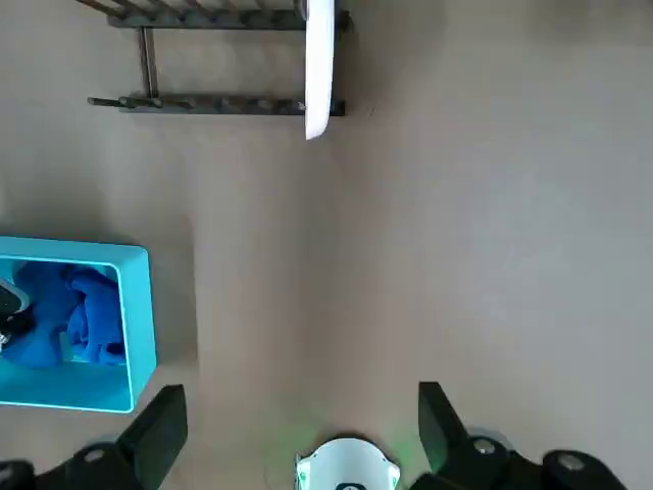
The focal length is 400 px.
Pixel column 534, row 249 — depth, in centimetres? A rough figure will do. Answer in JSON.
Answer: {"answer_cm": 59}
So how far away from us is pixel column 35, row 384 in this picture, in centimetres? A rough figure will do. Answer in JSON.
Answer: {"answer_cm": 63}
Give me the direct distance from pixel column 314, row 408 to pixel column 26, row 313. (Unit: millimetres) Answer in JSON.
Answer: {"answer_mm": 490}
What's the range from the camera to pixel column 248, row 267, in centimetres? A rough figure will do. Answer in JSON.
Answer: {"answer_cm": 62}
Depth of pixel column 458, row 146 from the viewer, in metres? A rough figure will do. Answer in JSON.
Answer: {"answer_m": 0.55}
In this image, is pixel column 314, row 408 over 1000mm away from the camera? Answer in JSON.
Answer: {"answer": false}
